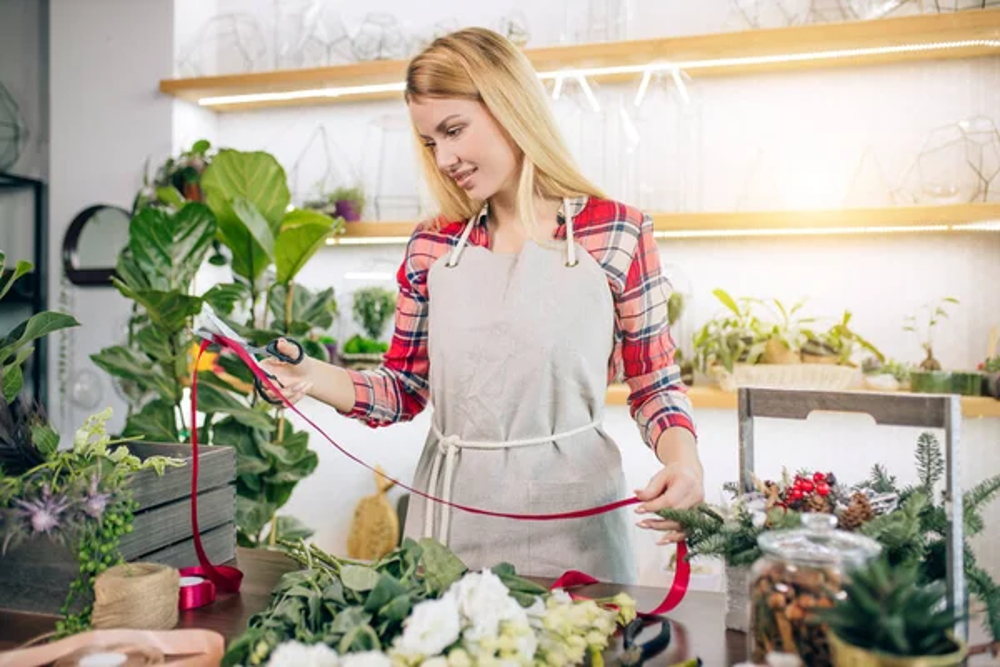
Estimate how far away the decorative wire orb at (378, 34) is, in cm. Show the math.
Opposite edges: (351, 39), (406, 39)
Real size ≈ 20.4 cm
Apparent size = 406 − 351 = 55 px
Focal length ≈ 830 px
Distance = focal length × real size ÷ apparent size = 830 × 20.4 ÷ 55 = 307.9 cm
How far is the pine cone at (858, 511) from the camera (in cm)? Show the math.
Opposite edges: (838, 524), (869, 501)
Real size ≈ 3.7 cm
Apparent size = √((869 − 838)² + (524 − 501)²) = 39 px
Distance = focal length × real size ÷ apparent size = 830 × 3.7 ÷ 39 = 78.7 cm
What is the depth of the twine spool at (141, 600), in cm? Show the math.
Opposite edges: (93, 595), (179, 595)
Real size ≈ 8.3 cm
Apparent size = 179 − 93 = 86 px
Distance = focal length × real size ÷ apparent size = 830 × 8.3 ÷ 86 = 80.1 cm
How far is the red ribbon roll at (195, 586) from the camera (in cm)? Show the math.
Opposite edges: (197, 566), (197, 608)
Real size ≈ 4.8 cm
Apparent size = 608 − 566 = 42 px
Distance = focal length × real size ÷ apparent size = 830 × 4.8 ÷ 42 = 94.9 cm
